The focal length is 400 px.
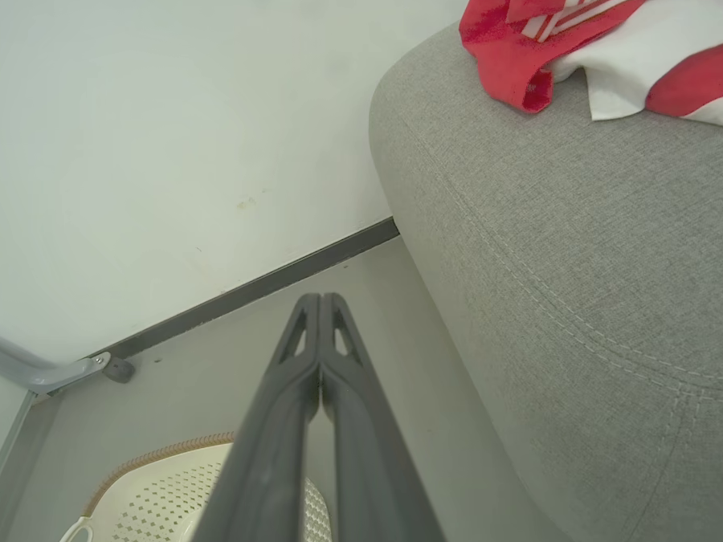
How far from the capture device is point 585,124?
26.5 centimetres

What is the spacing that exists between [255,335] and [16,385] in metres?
0.562

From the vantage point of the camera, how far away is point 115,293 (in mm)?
762

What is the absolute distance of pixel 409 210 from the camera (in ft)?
1.329

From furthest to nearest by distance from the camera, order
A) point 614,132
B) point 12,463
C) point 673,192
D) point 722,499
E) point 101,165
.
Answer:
1. point 12,463
2. point 101,165
3. point 614,132
4. point 673,192
5. point 722,499

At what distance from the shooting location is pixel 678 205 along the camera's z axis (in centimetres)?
20.7

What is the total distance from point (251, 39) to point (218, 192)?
243 mm

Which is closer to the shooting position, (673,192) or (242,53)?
(673,192)

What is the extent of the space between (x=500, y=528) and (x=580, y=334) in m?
0.339

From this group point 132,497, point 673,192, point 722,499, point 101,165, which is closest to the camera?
point 722,499

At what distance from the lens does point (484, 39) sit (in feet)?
1.137

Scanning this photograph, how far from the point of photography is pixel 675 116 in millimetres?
233

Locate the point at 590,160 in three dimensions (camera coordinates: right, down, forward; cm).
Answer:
(14.0, -6.7, 24.9)

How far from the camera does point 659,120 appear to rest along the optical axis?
0.238 meters

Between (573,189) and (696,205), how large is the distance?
61 mm

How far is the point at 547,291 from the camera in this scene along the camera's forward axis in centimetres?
23.2

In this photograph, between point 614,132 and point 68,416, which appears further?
point 68,416

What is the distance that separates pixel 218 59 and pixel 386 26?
238 millimetres

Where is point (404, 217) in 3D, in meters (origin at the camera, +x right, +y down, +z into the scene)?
(0.047, -0.059, 0.434)

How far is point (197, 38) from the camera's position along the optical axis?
52.3cm

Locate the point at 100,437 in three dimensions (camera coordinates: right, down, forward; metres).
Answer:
(-0.532, 0.339, 0.740)

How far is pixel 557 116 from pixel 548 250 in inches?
4.21
